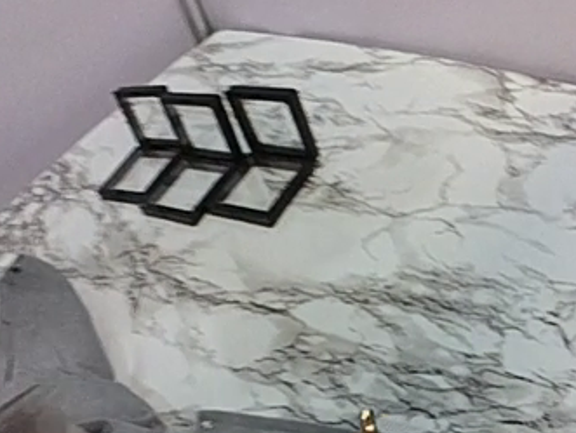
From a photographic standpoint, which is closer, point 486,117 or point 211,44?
point 486,117

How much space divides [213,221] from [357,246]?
133 mm

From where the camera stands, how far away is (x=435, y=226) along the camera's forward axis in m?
0.401

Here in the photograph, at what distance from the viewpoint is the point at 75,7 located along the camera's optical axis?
2.199ft

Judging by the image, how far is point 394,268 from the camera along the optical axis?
388 mm

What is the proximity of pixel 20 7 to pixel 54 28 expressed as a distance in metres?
0.054

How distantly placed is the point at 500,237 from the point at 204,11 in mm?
567

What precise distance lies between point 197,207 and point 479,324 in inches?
10.04

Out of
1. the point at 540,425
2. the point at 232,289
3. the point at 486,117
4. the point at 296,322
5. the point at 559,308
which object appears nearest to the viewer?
the point at 540,425

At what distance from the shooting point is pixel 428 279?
372 millimetres

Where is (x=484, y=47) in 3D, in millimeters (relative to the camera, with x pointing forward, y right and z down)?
(519, 179, -161)

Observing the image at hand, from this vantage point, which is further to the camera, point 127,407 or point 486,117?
point 486,117

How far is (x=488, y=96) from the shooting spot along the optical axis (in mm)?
491

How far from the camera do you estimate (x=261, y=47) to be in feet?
2.275

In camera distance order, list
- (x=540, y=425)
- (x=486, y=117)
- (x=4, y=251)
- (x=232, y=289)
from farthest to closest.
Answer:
(x=4, y=251) > (x=486, y=117) > (x=232, y=289) > (x=540, y=425)

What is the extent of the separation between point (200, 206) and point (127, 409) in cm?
19.2

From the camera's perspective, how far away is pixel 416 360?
0.332m

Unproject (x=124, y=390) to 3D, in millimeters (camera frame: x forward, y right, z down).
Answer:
(366, -109, 110)

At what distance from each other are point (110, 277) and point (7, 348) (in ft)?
0.348

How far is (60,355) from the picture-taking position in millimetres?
383

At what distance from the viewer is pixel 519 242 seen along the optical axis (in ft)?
1.206

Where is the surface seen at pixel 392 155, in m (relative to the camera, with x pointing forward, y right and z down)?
(0.473, 0.083, -0.049)

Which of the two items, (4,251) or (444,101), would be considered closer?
(444,101)
